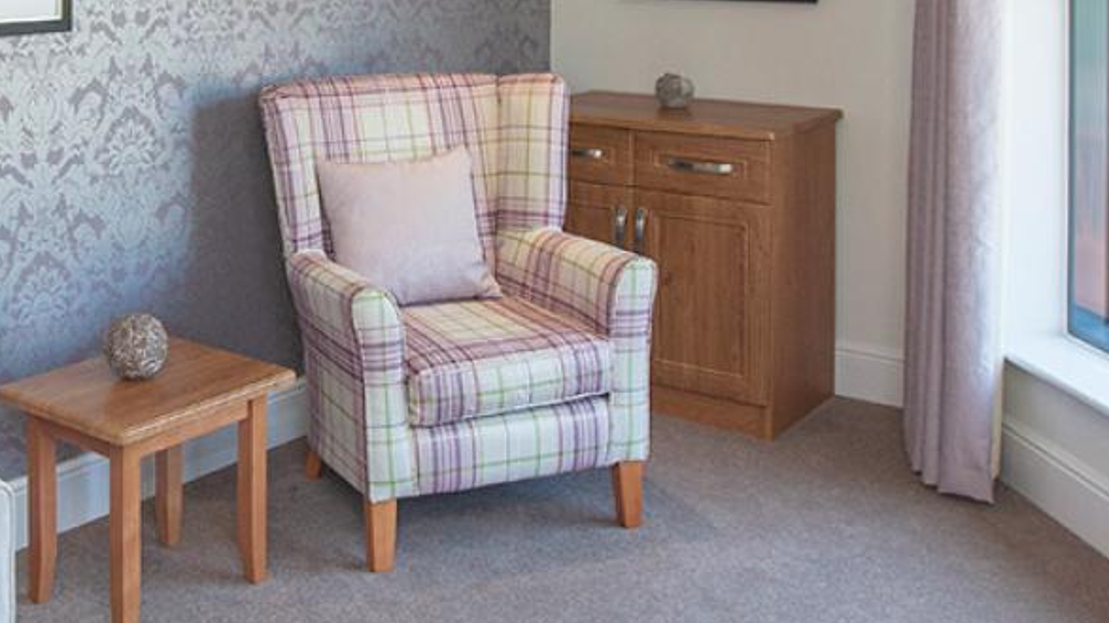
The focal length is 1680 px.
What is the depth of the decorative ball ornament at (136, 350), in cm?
340.2
